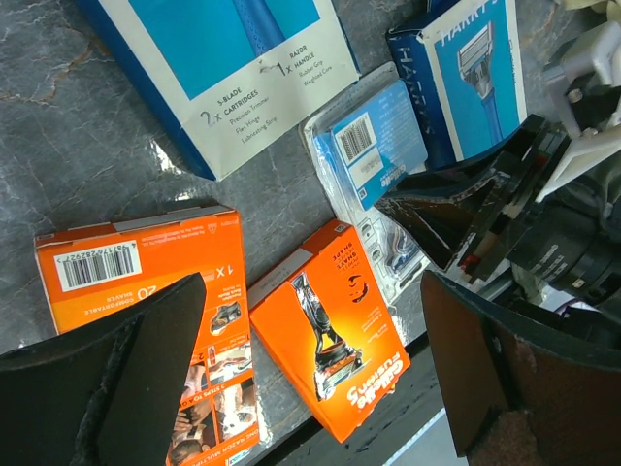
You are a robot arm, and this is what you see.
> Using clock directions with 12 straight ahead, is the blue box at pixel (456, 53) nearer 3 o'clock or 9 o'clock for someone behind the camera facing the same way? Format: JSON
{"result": "3 o'clock"}
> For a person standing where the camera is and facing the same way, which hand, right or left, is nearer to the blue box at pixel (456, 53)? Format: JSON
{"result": "right"}
